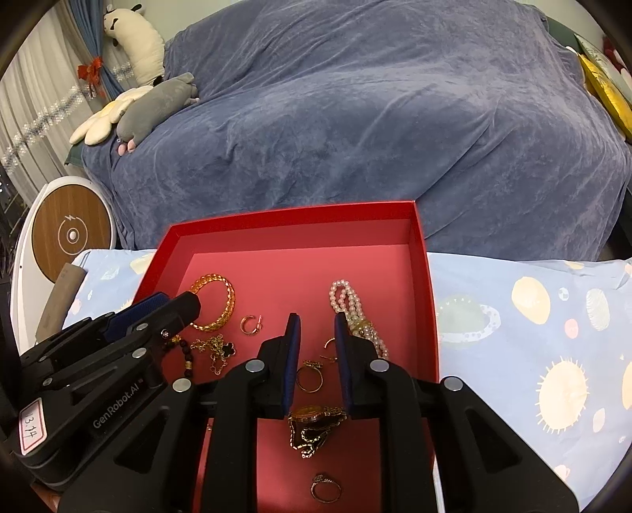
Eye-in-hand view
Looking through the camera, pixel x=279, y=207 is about 69 centimeters away.
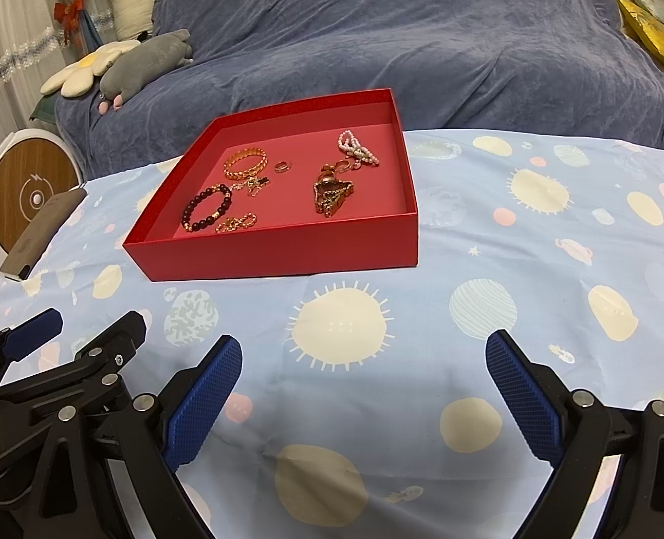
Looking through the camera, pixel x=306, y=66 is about 69 centimeters away.
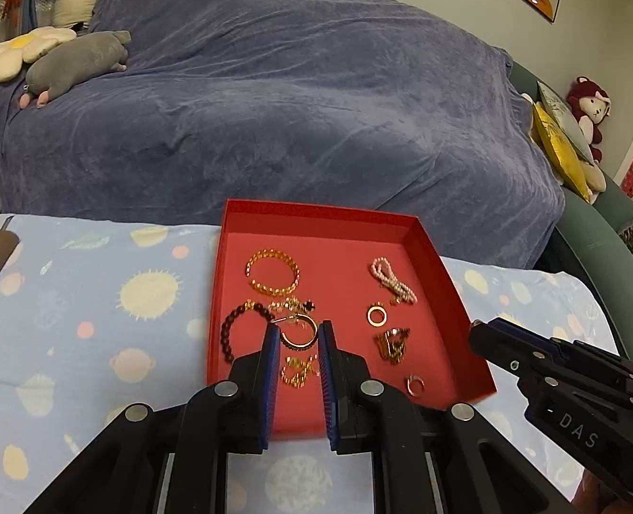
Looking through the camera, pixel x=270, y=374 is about 8 centimeters away.
